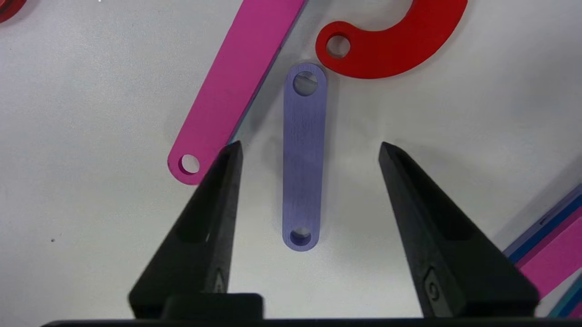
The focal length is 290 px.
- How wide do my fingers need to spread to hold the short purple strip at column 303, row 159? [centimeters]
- 1.8 cm
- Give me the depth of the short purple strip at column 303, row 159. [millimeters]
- 132 mm
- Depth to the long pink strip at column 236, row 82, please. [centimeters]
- 11.9 cm
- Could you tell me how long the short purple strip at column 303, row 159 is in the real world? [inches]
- 3.5 in
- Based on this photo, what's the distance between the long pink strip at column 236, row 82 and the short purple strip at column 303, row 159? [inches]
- 1.7 in
